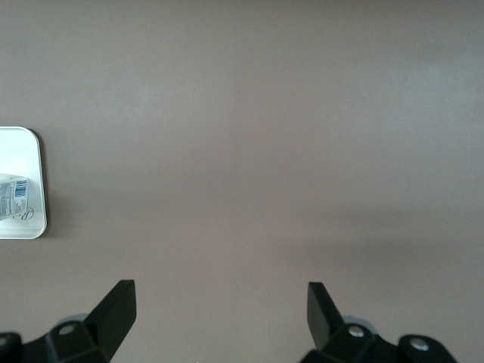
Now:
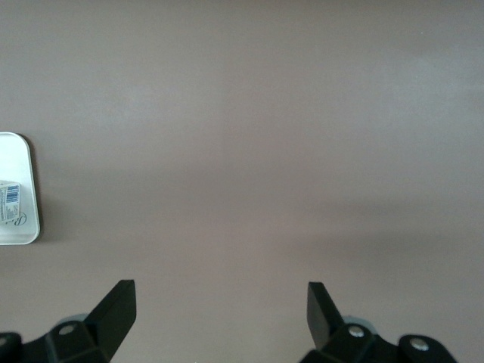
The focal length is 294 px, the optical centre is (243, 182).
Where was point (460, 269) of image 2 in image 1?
[465, 276]
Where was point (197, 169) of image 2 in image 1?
[206, 168]
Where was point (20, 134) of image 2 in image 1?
[30, 129]
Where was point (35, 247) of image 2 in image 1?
[41, 243]
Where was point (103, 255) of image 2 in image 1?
[109, 253]
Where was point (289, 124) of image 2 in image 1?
[298, 127]
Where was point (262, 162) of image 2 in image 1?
[270, 164]
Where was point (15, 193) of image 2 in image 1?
[23, 188]
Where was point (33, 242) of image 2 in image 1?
[39, 237]
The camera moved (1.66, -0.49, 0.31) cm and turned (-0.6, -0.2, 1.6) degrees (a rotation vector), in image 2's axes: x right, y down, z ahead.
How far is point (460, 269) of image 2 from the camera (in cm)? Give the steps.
In image 1: (465, 276)
Lens distortion: small
With the camera's turn undone = (465, 276) rotated by (0.6, 0.2, -1.6) degrees = (468, 267)
Parallax in x = 468 − 460 = 8 px, too small to triangulate
Depth by eye ≈ 57.2 cm
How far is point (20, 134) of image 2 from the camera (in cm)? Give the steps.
In image 1: (30, 129)
Lens distortion: small
With the camera's turn undone = (30, 129) rotated by (0.6, 0.2, -1.6) degrees = (30, 132)
Parallax in x = 30 − 20 = 10 px
Pixels from centre = 30 − 243 = -213 px
Depth = (focal length × move right − pixels from centre × move ahead) / parallax = (294 × 1.66 − (-213) × 0.31) / 10 = (488.04 − (-66.03)) / 10 = 554.07 / 10 = 55.4 cm
